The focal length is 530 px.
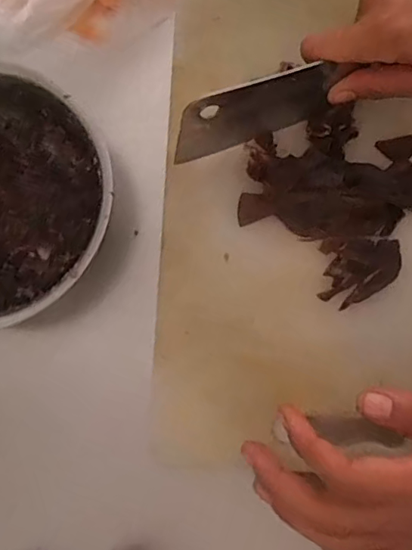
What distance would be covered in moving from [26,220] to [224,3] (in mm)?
206

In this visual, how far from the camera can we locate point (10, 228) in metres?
0.334

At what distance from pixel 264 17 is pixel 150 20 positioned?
8.3 centimetres

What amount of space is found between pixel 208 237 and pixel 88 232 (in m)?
0.078

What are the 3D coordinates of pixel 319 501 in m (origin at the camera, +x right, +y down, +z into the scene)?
(0.059, 0.113, 0.291)

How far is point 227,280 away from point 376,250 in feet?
0.320

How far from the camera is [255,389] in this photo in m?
0.339

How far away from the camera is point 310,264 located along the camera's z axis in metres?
0.342

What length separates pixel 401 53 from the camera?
0.886 feet

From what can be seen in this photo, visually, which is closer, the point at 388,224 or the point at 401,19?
the point at 401,19

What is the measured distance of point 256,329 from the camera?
34.0 cm

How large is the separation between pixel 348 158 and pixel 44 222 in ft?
0.667

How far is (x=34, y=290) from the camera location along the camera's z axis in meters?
0.340

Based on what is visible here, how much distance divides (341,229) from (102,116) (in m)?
0.190

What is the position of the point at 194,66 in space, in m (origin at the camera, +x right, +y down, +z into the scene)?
(-0.008, -0.149, 0.358)

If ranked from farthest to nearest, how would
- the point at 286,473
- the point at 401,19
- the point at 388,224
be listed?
the point at 388,224, the point at 286,473, the point at 401,19

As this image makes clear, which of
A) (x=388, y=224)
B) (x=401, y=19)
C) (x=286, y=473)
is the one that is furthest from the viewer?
(x=388, y=224)

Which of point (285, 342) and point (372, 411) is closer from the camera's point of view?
point (372, 411)

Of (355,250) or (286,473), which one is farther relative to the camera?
(355,250)

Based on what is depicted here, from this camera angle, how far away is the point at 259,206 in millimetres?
348

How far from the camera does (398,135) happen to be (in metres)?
0.343

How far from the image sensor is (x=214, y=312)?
343 mm

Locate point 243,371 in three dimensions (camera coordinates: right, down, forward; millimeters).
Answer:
(24, 57, 340)
